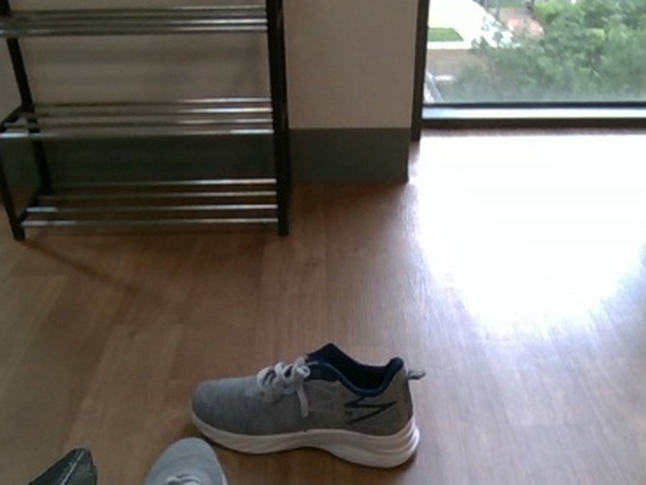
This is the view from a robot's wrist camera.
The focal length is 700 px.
Calculate the distance from the spot at (618, 384) to the spot at (459, 198). Measure in cm. Write numbers in words. Sixty centimetres.
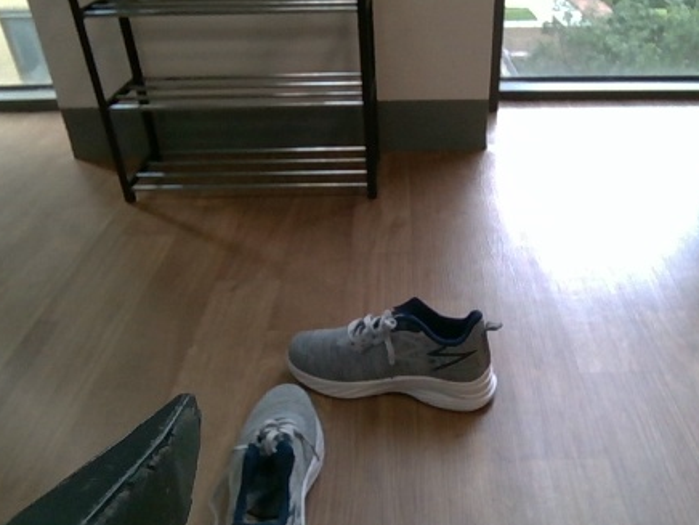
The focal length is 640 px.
Calculate the distance from the spot at (678, 50) to the spot at (406, 252). Measure in cm. Write numbers in words. One hundred seventeen centimetres.
